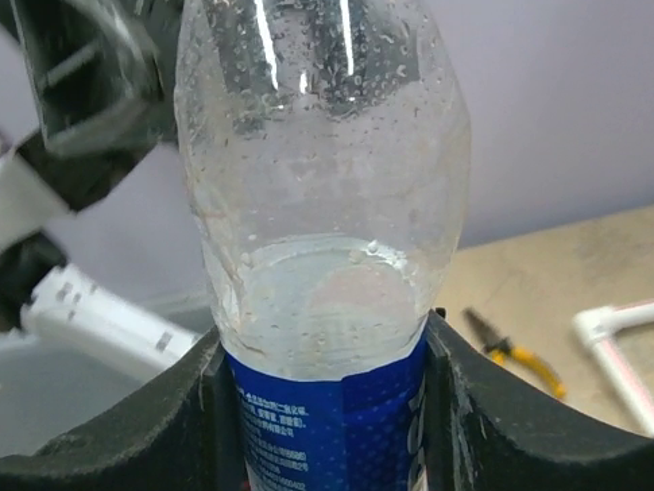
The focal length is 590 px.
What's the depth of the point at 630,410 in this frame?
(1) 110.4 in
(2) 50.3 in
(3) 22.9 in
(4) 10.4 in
(3) 22.9 in
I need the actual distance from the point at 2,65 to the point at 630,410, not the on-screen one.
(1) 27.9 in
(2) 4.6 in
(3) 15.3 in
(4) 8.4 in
(1) 27.9 in
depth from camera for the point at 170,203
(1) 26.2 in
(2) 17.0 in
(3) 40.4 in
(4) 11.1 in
(1) 26.2 in
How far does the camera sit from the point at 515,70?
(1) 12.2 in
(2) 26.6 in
(2) 26.6 in
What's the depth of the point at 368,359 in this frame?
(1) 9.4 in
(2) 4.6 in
(2) 4.6 in
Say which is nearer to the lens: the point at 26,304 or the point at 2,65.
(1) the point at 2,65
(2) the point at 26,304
(2) the point at 26,304
